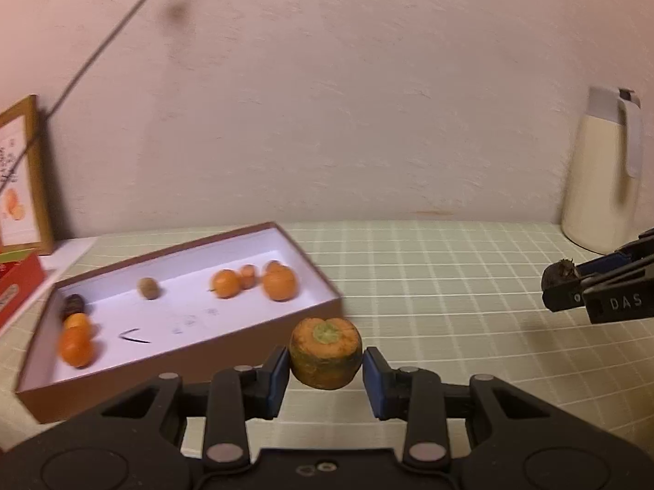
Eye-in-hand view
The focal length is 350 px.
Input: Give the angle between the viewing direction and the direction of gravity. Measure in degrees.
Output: 63 deg
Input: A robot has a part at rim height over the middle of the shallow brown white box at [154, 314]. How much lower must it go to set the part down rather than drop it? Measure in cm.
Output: 4 centimetres
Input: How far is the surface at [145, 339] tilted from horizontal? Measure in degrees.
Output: 1 deg
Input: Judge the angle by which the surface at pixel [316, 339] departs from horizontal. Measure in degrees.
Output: 13 deg
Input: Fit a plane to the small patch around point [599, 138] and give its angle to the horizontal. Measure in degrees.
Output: 84 deg
